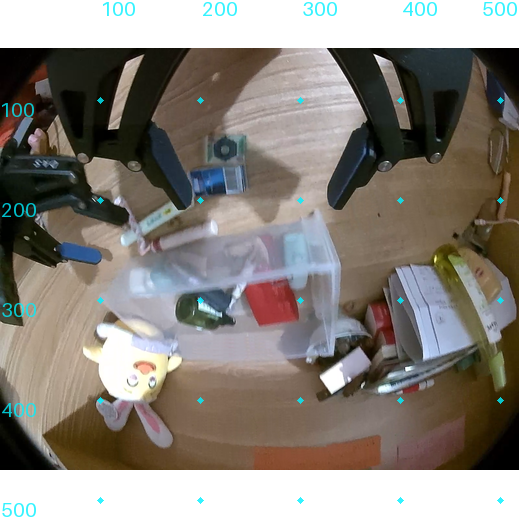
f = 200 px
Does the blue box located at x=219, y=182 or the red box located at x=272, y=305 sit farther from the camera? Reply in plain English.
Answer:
The red box is further.
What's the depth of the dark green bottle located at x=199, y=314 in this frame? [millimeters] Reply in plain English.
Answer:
Depth: 221 millimetres.
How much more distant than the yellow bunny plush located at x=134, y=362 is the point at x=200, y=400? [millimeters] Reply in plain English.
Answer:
46 millimetres behind.
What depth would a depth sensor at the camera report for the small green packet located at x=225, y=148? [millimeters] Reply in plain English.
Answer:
136 millimetres, roughly.
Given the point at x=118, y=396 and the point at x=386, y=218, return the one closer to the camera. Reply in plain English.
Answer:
It looks like the point at x=386, y=218 is nearer.
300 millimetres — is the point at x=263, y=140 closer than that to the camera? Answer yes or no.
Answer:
Yes
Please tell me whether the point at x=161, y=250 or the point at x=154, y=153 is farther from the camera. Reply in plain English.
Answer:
Probably the point at x=161, y=250.
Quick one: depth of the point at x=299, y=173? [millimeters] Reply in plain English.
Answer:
About 159 millimetres from the camera.
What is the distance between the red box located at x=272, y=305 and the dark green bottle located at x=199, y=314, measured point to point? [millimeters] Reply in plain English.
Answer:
90 millimetres
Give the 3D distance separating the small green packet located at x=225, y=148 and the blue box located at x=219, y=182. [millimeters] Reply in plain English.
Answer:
Estimated: 33 millimetres.
